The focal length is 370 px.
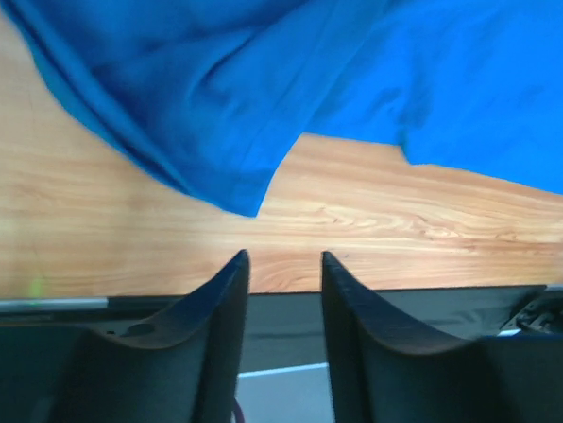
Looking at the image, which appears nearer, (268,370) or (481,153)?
(481,153)

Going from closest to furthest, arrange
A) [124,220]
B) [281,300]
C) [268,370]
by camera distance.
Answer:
[124,220] → [281,300] → [268,370]

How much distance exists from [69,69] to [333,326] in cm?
13.1

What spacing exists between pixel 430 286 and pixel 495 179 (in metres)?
0.132

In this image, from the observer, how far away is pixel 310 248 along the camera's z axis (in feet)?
0.907

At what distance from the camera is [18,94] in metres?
0.156

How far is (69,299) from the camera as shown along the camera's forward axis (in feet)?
0.801

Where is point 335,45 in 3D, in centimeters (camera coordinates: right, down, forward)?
(2.3, -7.1, 15.6)

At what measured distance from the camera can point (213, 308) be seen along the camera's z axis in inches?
3.48

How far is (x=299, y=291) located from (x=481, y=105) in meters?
0.193

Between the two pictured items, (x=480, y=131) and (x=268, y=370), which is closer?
(x=480, y=131)

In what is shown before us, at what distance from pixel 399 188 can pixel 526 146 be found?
0.097 meters

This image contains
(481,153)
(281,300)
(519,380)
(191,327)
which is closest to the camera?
(519,380)

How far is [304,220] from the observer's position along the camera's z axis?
0.255m

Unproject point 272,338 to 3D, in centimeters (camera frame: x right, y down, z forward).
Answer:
(-0.8, 11.7, 34.2)

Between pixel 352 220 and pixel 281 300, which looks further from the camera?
pixel 281 300

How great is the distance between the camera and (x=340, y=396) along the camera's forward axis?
98mm

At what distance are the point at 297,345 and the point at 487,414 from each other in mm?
348

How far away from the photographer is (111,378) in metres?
0.041

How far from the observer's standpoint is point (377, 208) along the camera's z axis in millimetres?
267

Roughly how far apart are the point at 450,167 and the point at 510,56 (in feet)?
0.241

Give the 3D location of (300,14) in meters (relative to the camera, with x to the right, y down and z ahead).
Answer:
(0.008, -0.080, 0.148)

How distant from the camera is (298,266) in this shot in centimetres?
28.7
